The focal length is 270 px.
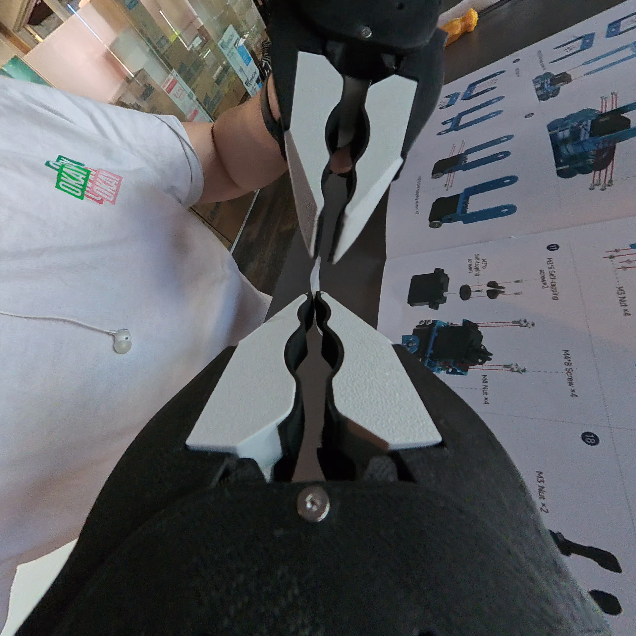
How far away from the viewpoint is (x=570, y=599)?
0.042 metres

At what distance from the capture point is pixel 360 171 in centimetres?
13.8

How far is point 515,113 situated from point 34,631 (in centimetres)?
31.6

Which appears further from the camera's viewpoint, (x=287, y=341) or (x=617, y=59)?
(x=617, y=59)

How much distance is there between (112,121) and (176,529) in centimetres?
39.1

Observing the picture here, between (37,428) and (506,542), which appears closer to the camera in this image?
(506,542)

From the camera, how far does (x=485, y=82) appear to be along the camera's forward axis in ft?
0.783

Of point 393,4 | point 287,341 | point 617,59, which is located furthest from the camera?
point 617,59

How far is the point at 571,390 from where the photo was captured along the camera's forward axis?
12.0 centimetres

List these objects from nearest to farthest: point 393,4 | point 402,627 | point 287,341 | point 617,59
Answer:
point 402,627
point 287,341
point 393,4
point 617,59

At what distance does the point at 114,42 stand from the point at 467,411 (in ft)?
10.266

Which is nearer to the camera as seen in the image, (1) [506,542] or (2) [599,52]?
(1) [506,542]

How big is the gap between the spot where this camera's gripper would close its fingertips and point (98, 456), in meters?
0.202

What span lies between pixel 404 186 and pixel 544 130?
8.9 centimetres

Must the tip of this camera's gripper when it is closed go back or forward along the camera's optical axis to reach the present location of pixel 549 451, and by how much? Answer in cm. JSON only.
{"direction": "back", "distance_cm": 3.8}

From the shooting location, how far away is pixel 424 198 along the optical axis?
200 mm

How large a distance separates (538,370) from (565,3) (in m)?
0.337

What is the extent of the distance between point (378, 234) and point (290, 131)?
111 mm

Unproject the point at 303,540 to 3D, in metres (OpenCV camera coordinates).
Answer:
(-0.003, 0.038, 0.046)

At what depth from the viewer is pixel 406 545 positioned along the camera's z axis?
4.5 cm

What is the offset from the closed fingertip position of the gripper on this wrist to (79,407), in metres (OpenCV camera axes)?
(-0.170, 0.077, 0.039)

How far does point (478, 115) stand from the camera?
22.0 centimetres

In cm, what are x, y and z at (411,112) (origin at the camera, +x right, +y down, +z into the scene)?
(4.9, -10.9, 14.1)

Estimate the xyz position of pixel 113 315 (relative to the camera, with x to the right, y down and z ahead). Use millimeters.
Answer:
(-168, -2, 219)

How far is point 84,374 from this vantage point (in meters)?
0.197

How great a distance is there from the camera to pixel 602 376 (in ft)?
0.383

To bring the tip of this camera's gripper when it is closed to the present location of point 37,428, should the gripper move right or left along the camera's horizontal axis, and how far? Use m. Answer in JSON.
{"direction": "left", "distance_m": 0.184}
